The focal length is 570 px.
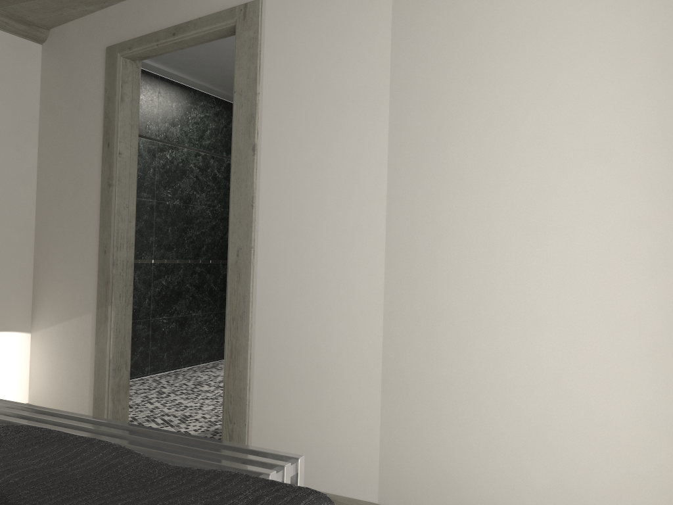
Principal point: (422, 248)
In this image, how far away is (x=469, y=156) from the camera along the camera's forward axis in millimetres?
2497

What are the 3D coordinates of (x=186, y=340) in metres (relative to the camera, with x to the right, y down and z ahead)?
(-2.36, 0.92, 5.72)

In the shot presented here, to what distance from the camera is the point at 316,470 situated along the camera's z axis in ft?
9.32

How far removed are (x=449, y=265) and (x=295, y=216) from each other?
896 millimetres

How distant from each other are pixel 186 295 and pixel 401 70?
13.1ft

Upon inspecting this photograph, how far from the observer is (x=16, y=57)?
4.17 metres

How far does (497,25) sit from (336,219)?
1164 mm

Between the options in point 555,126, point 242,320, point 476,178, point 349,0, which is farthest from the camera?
point 242,320

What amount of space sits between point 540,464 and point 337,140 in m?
1.74

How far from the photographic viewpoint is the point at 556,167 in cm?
229

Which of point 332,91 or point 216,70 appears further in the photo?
point 216,70

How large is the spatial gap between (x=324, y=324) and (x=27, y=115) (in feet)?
10.2

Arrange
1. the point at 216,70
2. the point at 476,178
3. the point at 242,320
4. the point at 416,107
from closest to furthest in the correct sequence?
the point at 476,178 < the point at 416,107 < the point at 242,320 < the point at 216,70

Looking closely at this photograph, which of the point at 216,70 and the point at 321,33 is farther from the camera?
the point at 216,70

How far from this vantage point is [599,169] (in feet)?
7.20

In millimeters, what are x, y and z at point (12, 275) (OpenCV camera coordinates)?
(-2981, 201, 4169)

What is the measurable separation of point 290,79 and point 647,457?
7.79ft

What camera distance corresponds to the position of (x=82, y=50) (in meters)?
4.02

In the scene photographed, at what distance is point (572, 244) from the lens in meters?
2.24

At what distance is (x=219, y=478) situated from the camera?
97 cm

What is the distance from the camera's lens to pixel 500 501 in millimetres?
2375

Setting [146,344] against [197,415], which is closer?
[197,415]

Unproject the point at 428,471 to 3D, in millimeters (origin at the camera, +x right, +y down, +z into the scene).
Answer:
(27, 997, 2563)
